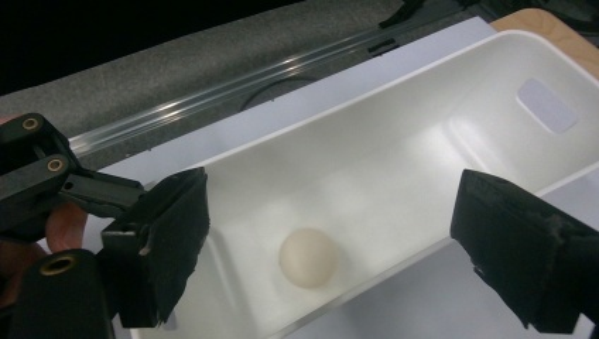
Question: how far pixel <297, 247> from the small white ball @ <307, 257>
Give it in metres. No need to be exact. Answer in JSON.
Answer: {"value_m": 0.01}

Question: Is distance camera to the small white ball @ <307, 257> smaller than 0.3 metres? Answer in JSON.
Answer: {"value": true}

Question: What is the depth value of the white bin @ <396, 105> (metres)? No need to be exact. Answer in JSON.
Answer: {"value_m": 0.21}

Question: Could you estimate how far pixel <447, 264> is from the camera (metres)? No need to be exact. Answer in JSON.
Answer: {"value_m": 0.23}

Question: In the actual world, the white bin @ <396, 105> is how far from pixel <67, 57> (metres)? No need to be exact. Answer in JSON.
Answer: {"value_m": 1.23}

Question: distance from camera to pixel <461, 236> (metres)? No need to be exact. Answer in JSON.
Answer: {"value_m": 0.09}

